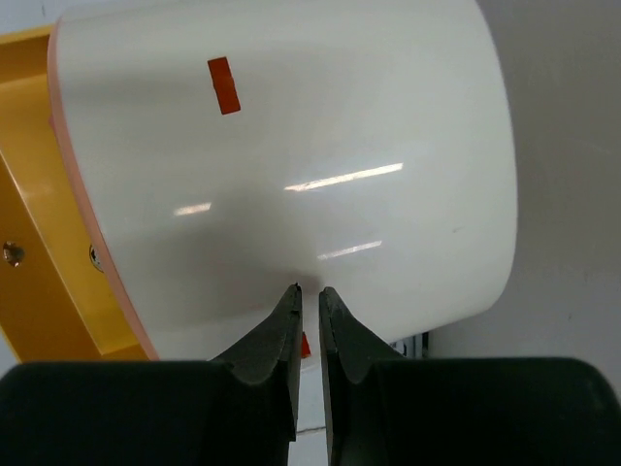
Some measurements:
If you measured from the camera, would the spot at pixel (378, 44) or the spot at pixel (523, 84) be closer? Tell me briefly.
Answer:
The spot at pixel (378, 44), I think.
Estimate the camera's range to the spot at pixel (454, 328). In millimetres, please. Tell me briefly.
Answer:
About 455 mm.
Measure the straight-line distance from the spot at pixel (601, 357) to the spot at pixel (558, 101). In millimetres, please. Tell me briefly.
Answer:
Around 170 mm.
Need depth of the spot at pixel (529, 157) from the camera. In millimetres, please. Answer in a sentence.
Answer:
Its depth is about 283 mm.
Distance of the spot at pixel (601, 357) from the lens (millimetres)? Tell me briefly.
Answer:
Somewhere near 247 mm.
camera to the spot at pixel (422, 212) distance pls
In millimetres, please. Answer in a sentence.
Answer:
I'd estimate 148 mm.
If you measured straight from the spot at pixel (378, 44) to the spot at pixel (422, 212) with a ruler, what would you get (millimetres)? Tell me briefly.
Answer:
Around 64 mm, point to point.
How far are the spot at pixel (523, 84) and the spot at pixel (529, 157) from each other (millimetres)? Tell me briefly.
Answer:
53 mm or so.
